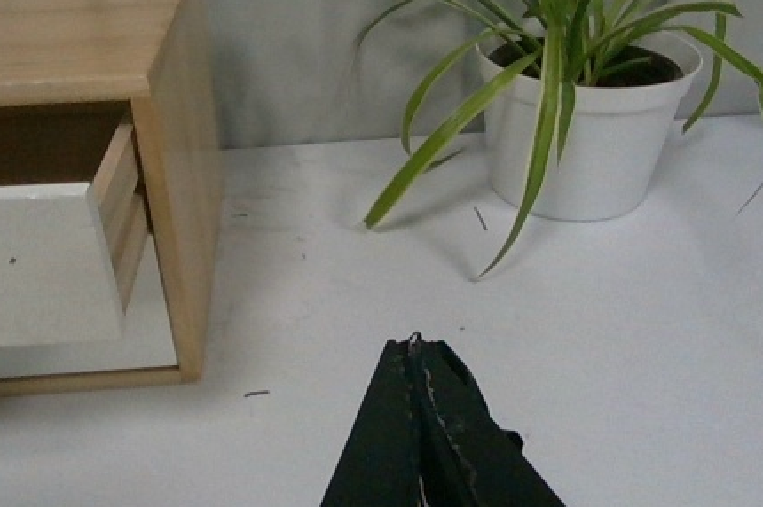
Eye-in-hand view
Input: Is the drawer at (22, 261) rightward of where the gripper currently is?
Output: no
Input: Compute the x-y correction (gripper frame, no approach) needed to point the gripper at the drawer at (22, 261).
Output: left: 13.0 centimeters, then down: 9.6 centimeters
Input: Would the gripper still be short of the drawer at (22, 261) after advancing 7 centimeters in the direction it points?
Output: yes
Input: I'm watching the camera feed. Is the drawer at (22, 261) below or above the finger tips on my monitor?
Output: above
